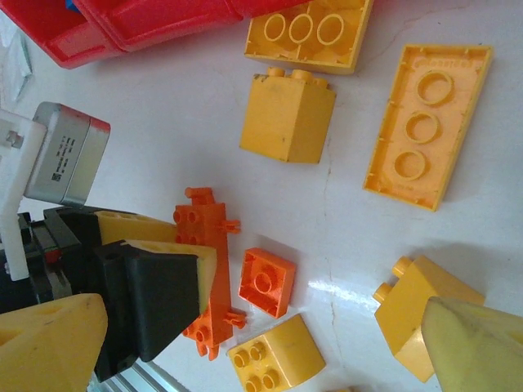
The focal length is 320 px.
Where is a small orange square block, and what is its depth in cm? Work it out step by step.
Position in the image: (267, 273)
Opposite edges: (260, 308), (271, 254)
Apparent size = √((271 - 260)² + (308 - 254)²) = 55 px
Real size ≈ 3.3 cm
Distance = focal length · real size / apparent size = 320 · 3.3 / 55 = 19.2 cm
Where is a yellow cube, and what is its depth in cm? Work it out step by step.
Position in the image: (289, 109)
Opposite edges: (278, 159), (298, 70)
Apparent size = √((298 - 278)² + (159 - 70)²) = 91 px
Real size ≈ 4.1 cm
Distance = focal length · real size / apparent size = 320 · 4.1 / 91 = 14.4 cm
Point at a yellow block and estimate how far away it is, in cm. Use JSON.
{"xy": [279, 359], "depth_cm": 17.6}
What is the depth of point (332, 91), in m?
0.16
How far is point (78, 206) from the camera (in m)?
0.16
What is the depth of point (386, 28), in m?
0.15
